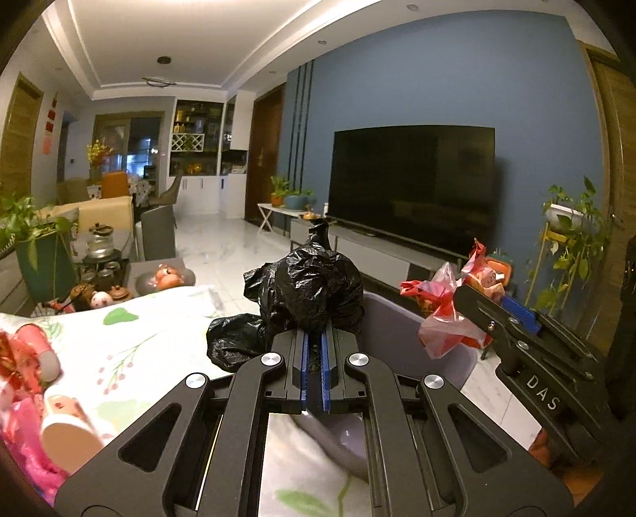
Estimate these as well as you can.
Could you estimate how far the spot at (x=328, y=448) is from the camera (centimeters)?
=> About 17.1 centimeters
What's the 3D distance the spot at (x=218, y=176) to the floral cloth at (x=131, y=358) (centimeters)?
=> About 466.0 centimeters
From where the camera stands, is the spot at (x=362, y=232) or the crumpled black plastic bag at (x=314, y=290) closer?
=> The crumpled black plastic bag at (x=314, y=290)
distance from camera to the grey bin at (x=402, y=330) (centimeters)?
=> About 31.8 centimeters
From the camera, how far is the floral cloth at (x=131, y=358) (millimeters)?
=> About 217 millimeters
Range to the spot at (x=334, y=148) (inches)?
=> About 80.0 inches
